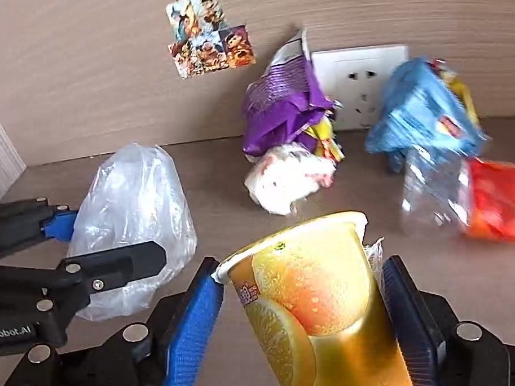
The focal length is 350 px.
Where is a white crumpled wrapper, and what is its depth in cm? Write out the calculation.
Location: (287, 181)
Endpoints: (253, 201), (317, 155)
Size in pixels = √((317 - 253)² + (201 - 155)²) = 79 px
Real size ≈ 5.7 cm
Depth = focal length × real size / size in pixels = 350 × 5.7 / 79 = 25.3 cm
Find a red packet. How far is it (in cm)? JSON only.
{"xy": [484, 200], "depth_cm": 18.6}
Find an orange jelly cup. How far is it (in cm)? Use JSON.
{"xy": [332, 347], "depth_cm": 8.4}
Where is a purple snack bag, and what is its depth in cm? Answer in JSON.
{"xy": [284, 105], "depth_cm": 26.4}
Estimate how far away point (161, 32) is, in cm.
30.1
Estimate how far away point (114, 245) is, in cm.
15.5
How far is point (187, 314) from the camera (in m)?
0.081
